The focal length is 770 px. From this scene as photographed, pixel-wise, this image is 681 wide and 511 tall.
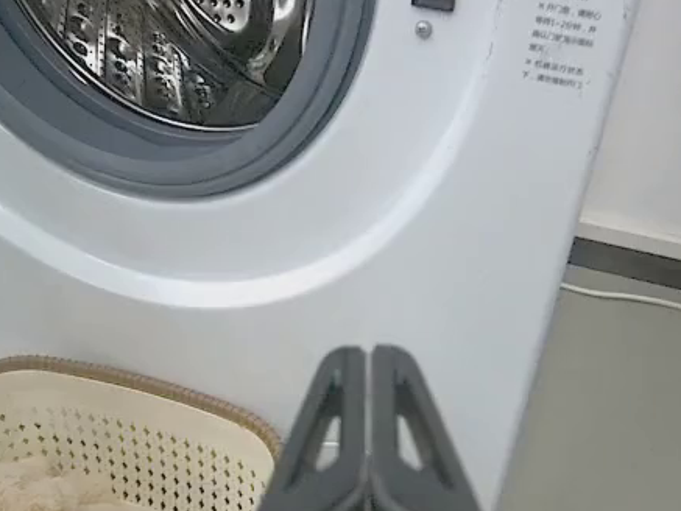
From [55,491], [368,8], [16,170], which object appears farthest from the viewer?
[16,170]

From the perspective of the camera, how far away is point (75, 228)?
59.5 cm

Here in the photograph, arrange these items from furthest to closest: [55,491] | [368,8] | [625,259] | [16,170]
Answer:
[625,259] > [16,170] > [55,491] > [368,8]

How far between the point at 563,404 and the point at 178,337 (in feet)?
1.499

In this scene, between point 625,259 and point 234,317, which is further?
point 625,259

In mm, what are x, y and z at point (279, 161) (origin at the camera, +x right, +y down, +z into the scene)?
(-37, -60, 506)

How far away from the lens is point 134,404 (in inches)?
24.41

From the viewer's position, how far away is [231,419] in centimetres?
59.3

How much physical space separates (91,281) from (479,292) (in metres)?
0.300

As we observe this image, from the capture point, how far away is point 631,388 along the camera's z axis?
0.852 m

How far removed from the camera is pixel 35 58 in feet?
1.986

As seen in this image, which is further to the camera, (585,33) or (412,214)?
(412,214)

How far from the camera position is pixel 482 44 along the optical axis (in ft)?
1.380

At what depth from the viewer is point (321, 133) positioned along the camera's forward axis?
49.0cm

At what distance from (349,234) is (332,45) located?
115 millimetres

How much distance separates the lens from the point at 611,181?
0.964m

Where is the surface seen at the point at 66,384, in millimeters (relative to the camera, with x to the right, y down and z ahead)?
(-226, 105, 633)

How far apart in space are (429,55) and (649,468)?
52.9 cm

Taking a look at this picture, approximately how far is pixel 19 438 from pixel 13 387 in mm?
50

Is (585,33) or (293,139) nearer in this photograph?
(585,33)

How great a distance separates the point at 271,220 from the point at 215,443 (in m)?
0.197

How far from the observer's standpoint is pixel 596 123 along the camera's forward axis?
40.3 centimetres

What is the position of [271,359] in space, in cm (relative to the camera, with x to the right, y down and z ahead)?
(-4.9, 7.4, 56.3)
